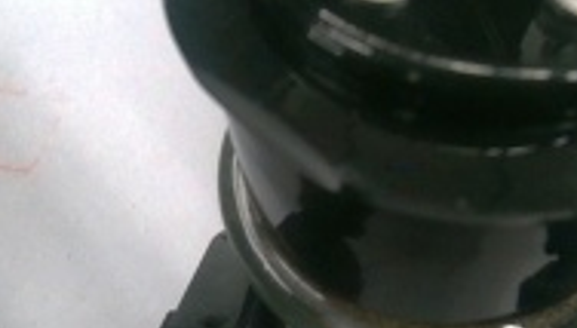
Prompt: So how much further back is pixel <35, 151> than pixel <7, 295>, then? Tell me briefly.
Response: Compared with pixel <7, 295>, pixel <35, 151> is farther from the lens by 22mm.

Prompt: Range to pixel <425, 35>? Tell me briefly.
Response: Pixel <425, 35> lies at roughly 37mm from the camera.

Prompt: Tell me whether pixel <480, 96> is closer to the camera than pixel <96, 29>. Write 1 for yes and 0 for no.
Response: 1

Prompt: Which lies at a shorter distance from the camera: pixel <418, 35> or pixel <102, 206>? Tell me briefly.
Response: Of the two, pixel <418, 35> and pixel <102, 206>, the one nearest the camera is pixel <418, 35>.

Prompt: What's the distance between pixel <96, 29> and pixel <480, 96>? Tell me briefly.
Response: The Euclidean distance from pixel <96, 29> to pixel <480, 96> measures 169mm.

